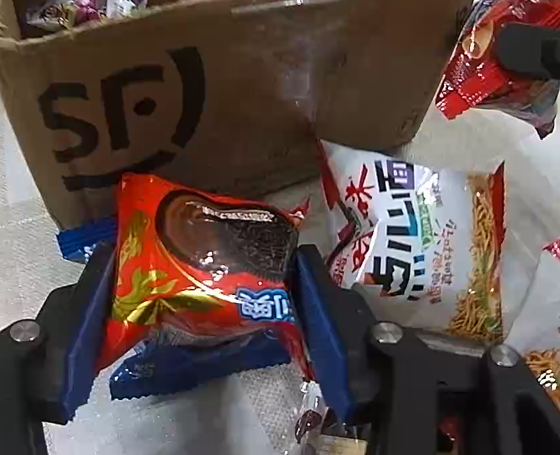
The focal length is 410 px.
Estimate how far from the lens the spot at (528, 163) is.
About 11.3in.

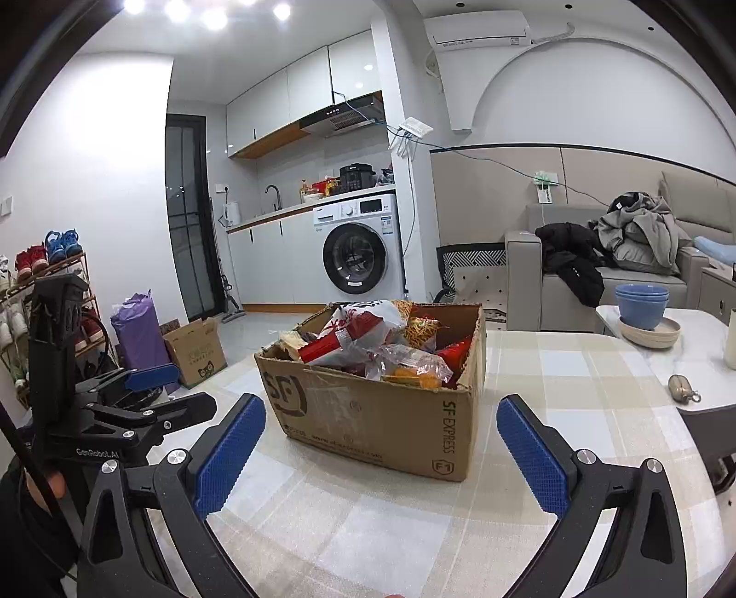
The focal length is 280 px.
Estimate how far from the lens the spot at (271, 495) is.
About 8.7in.

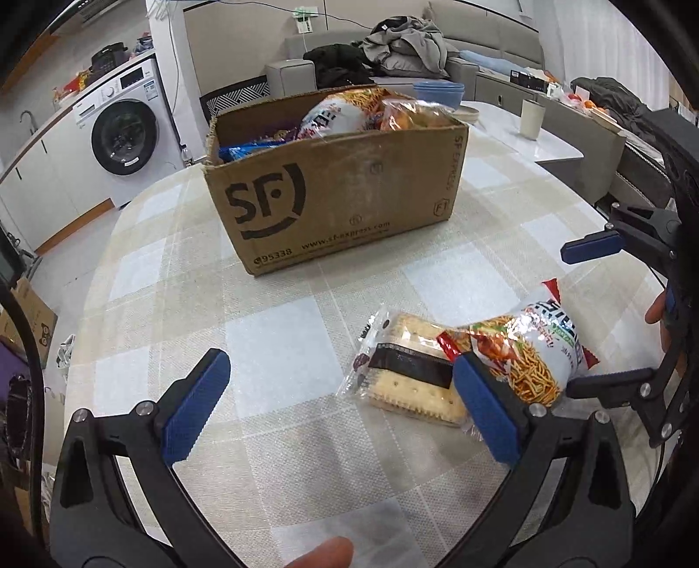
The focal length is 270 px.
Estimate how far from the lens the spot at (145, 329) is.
About 9.4in.

